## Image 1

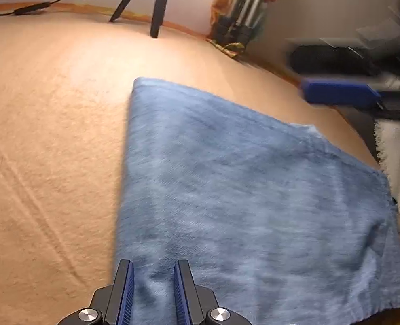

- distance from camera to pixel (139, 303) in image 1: 0.102 m
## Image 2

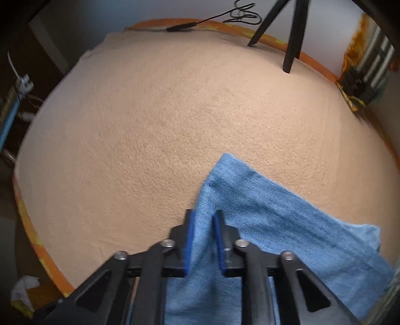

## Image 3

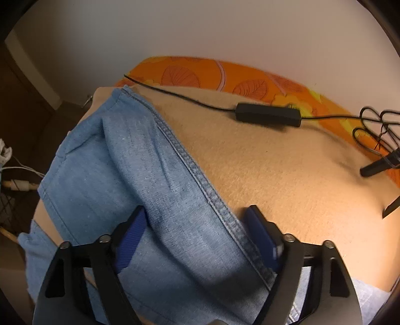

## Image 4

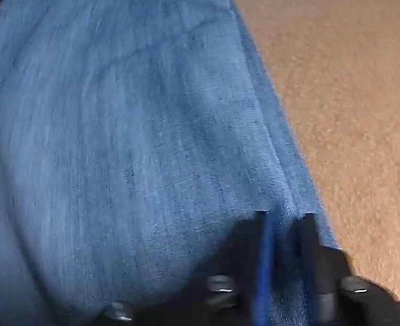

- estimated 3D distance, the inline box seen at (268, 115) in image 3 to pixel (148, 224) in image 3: 0.144 m
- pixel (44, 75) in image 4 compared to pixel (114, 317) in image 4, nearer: pixel (114, 317) in image 4
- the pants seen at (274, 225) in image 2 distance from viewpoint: 0.123 m
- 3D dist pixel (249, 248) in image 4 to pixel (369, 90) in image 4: 0.107 m
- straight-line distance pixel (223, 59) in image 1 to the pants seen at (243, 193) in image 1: 0.331 m
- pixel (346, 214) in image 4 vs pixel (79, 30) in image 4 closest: pixel (346, 214) in image 4
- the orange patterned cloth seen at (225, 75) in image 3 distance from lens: 0.194 m
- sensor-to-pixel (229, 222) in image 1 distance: 0.163 m
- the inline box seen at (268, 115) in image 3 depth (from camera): 0.133 m
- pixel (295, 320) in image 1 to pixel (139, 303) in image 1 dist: 0.108 m
